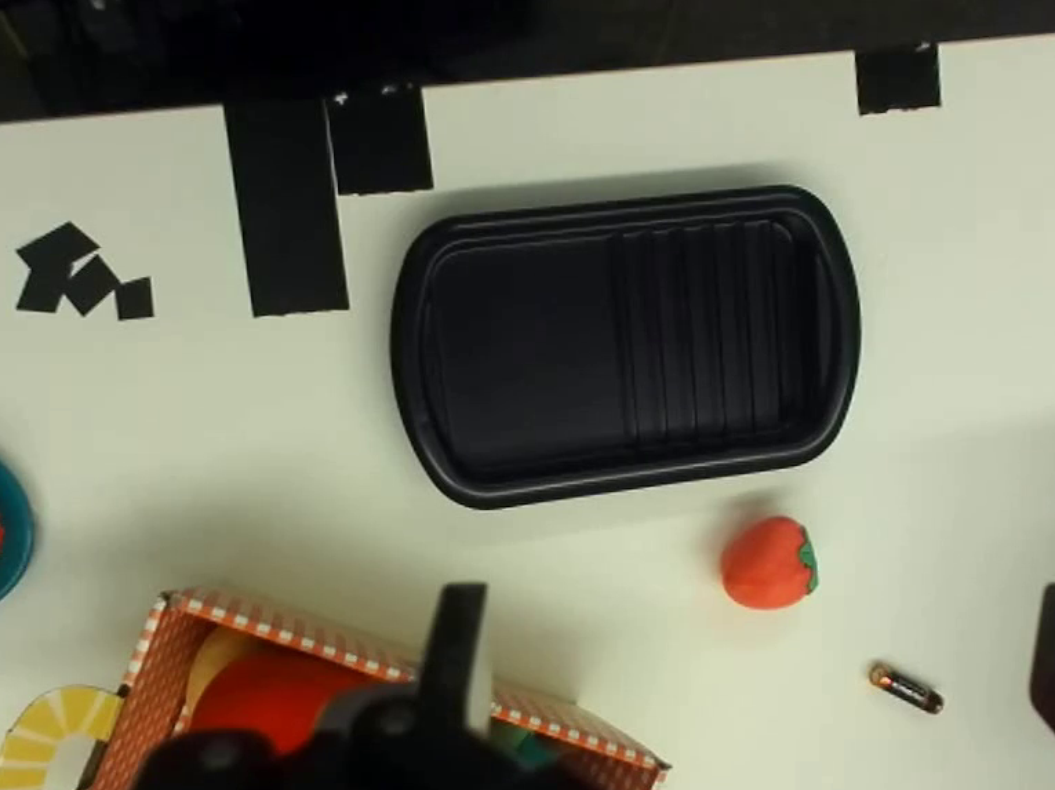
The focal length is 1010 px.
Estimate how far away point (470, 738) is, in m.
0.115
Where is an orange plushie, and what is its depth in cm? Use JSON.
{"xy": [766, 563], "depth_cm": 56.3}
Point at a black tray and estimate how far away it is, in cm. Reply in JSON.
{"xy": [528, 356], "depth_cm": 54.9}
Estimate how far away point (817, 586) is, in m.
0.616
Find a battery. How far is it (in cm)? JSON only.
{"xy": [906, 688], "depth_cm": 63.8}
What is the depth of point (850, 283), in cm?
55.0
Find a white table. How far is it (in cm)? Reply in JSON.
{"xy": [1054, 334], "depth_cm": 60.4}
